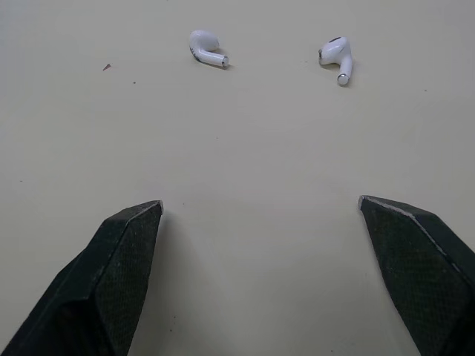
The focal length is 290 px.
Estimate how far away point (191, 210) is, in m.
0.107
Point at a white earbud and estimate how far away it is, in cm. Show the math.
Position in the image: (335, 51)
Endpoints: (319, 61), (352, 61)
Apparent size = 352 - 319 = 33 px
Actual size ≈ 1.6 cm
Distance from the camera = focal length * actual size / apparent size = 290 * 1.6 / 33 = 14.1 cm
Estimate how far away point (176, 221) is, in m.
0.106
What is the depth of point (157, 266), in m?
0.097
